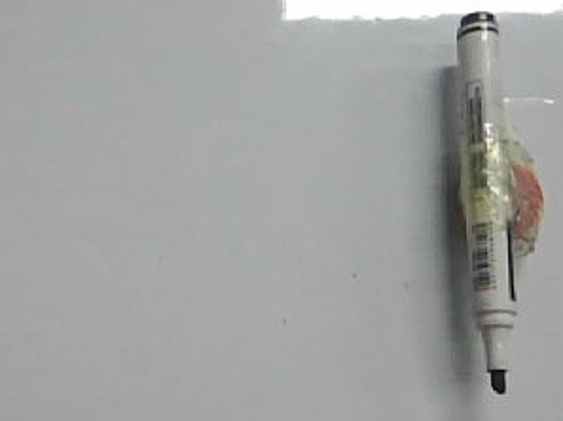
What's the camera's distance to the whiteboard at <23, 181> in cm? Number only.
34.8
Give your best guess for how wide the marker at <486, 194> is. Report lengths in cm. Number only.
1.6
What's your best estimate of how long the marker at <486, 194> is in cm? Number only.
13.7
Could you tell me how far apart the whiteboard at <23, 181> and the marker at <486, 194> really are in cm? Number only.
16.6
